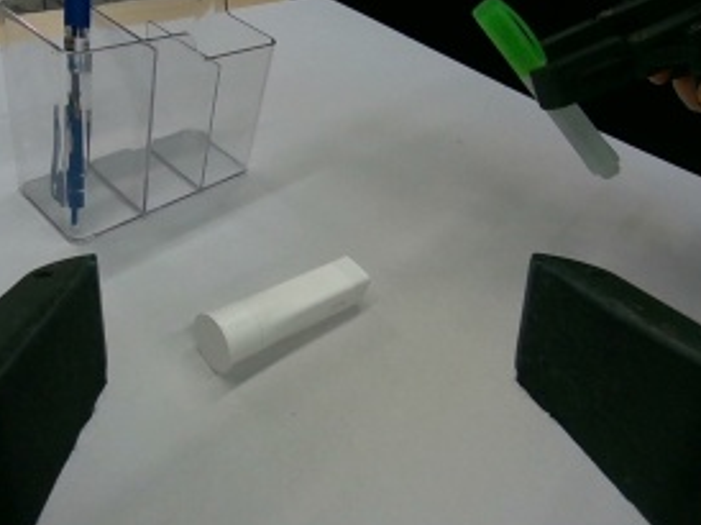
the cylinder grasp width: 24 mm
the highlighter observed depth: 285 mm
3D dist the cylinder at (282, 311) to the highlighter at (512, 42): 184 mm
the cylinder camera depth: 243 mm
